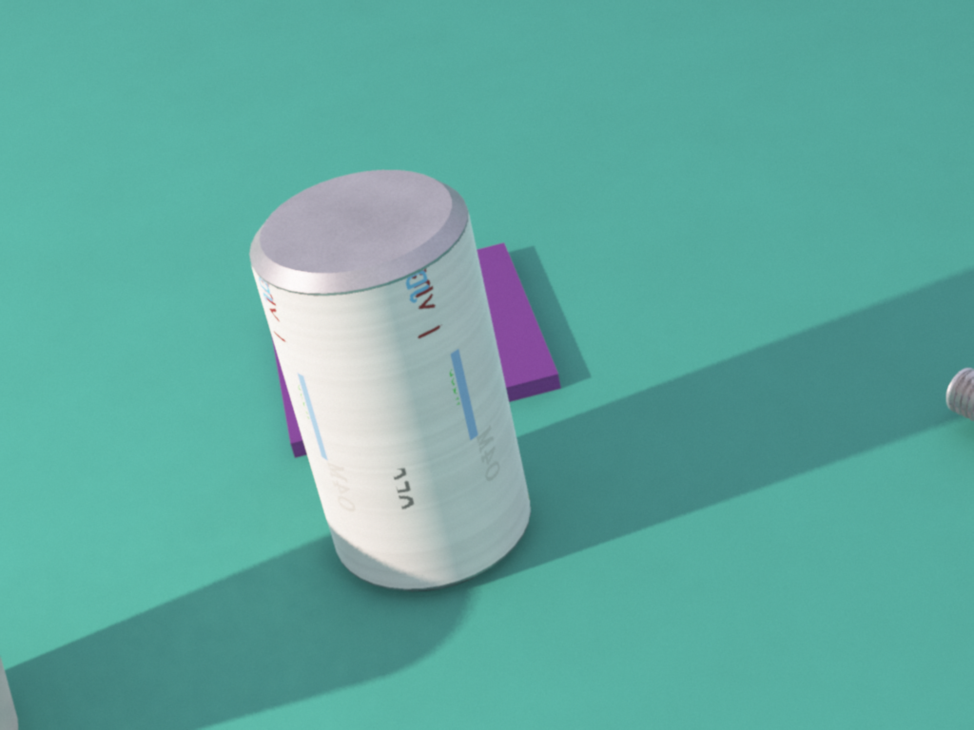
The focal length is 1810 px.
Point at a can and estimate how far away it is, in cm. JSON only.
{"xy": [395, 376], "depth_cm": 52.6}
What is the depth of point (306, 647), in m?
0.566
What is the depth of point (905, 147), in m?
0.752
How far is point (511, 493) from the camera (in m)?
0.574
